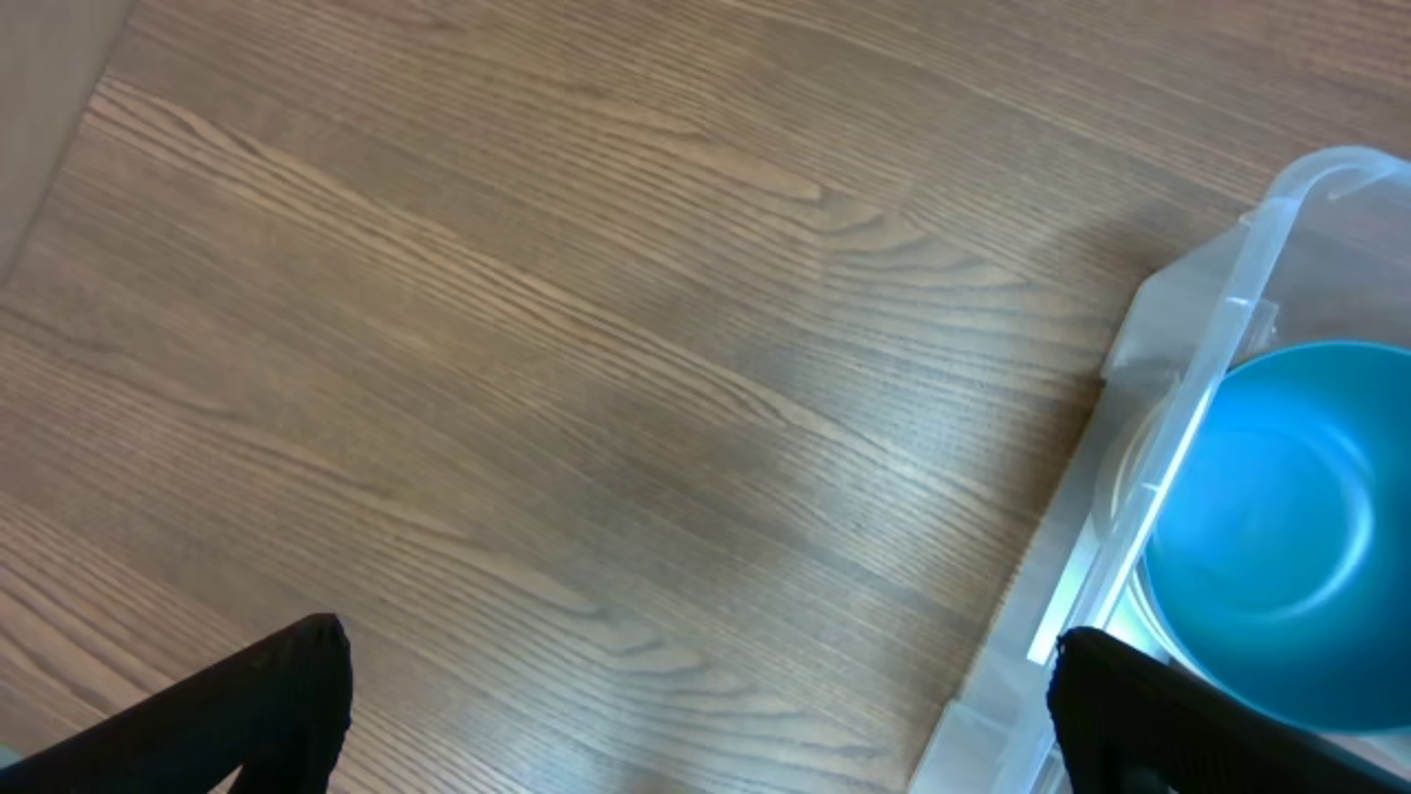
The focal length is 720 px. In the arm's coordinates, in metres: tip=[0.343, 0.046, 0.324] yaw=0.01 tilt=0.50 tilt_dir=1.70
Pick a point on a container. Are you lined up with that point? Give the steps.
Container: at (1301, 279)
Going straight down, the gripper lands at: (744, 480)
Error right in the image ≈ 0.287 m
Error up in the image ≈ 0.110 m
Image right, in the arm's axes = (cos(yaw), sin(yaw)) = (cos(0.01), sin(0.01)) = (1.000, 0.010)
Image up, in the arm's axes = (-sin(yaw), cos(yaw)) = (-0.010, 1.000)
Move = error right × image right + error up × image up = 0.287 × (1.000, 0.010) + 0.110 × (-0.010, 1.000) = (0.286, 0.113) m
New position = tip + move = (0.343, 0.046) + (0.286, 0.113) = (0.629, 0.159) m
Distance to move = √(0.286² + 0.113²) = 0.308 m
Lined up (within 0.02 m)? 0.308 ≥ 0.02, so no
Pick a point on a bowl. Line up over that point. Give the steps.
Bowl: at (1275, 559)
Going straight down, the gripper lands at: (744, 480)
Error right in the image ≈ 0.277 m
Error up in the image ≈ -0.035 m
Image right, in the arm's axes = (cos(yaw), sin(yaw)) = (cos(0.01), sin(0.01)) = (1.000, 0.010)
Image up, in the arm's axes = (-sin(yaw), cos(yaw)) = (-0.010, 1.000)
Move = error right × image right + error up × image up = 0.277 × (1.000, 0.010) + (-0.035) × (-0.010, 1.000) = (0.277, -0.032) m
New position = tip + move = (0.343, 0.046) + (0.277, -0.032) = (0.620, 0.014) m
Distance to move = √(0.277² + (-0.032)²) = 0.279 m
Lined up before the move (within 0.02 m)? 0.279 ≥ 0.02, so no
